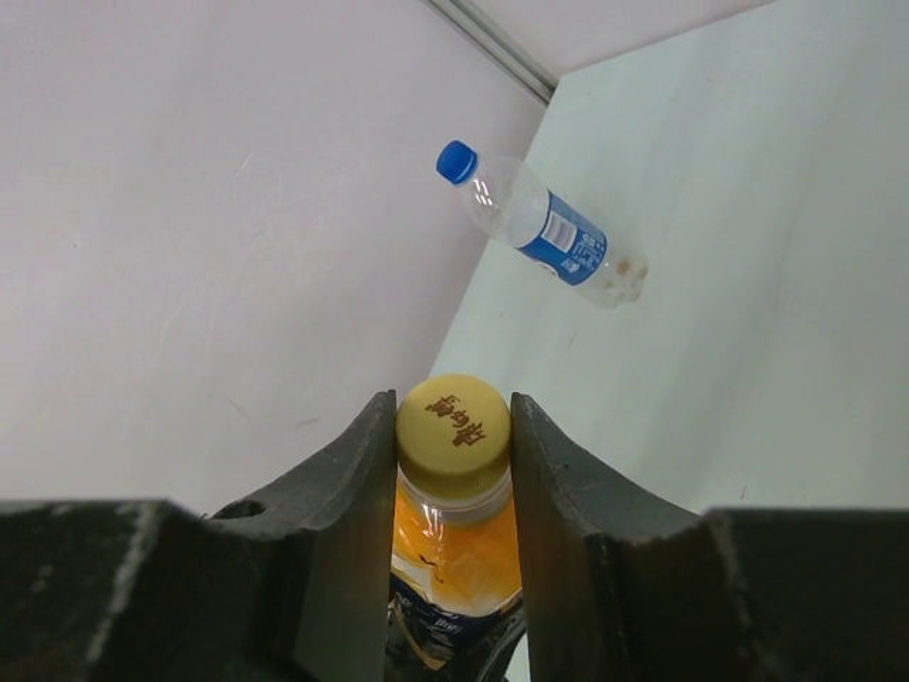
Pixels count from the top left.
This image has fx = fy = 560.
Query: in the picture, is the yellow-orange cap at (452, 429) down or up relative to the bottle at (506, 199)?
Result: down
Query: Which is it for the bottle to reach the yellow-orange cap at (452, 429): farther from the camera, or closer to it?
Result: closer
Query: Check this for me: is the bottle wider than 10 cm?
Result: No.
